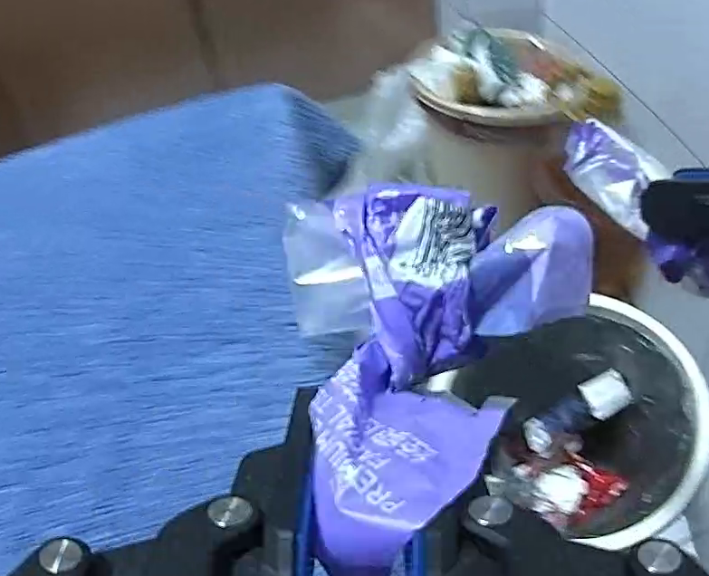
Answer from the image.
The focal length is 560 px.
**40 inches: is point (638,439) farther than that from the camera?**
no

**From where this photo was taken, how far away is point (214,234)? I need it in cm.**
It's 30.9 centimetres away.

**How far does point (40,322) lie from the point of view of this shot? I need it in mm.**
Close to 284 millimetres.

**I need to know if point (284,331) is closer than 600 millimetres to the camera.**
yes

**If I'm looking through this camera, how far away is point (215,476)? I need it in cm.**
Point (215,476) sits about 21.1 centimetres away.

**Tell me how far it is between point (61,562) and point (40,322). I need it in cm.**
Close to 26.1 centimetres.

